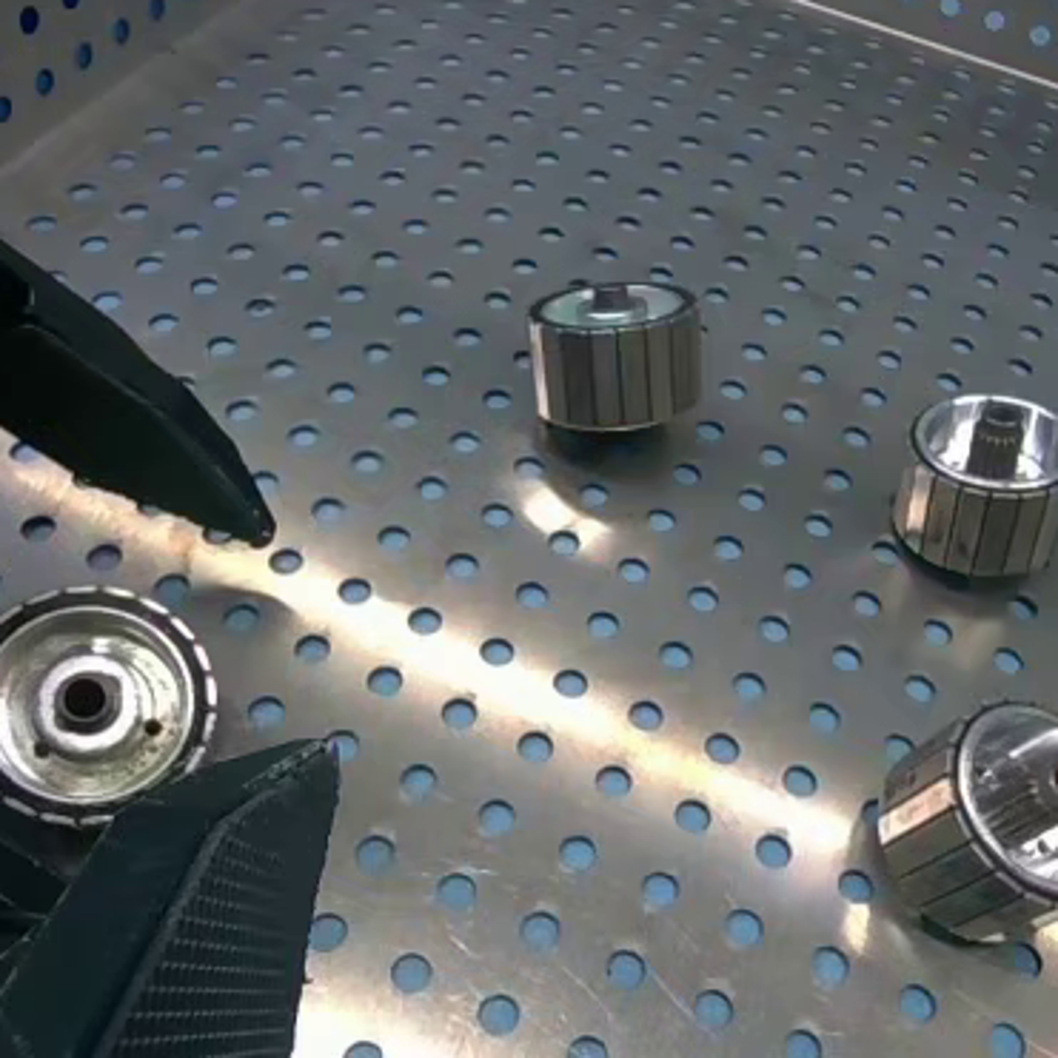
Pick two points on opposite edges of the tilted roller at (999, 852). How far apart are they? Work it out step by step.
Real size ≈ 3.9 cm
Edges: (966, 719), (1020, 937)
Size in the image = √((1020 - 966)² + (937 - 719)²) = 225 px
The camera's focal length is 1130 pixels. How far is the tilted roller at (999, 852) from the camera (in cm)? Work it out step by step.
Depth = focal length · real size / size in the image = 1130 · 3.9 / 225 = 19.6 cm
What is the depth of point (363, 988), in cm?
18.5
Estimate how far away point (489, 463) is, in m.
0.257
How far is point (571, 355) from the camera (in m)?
0.241
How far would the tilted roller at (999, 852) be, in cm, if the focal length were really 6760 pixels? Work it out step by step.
Depth = focal length · real size / size in the image = 6760 · 3.9 / 225 = 117.2 cm
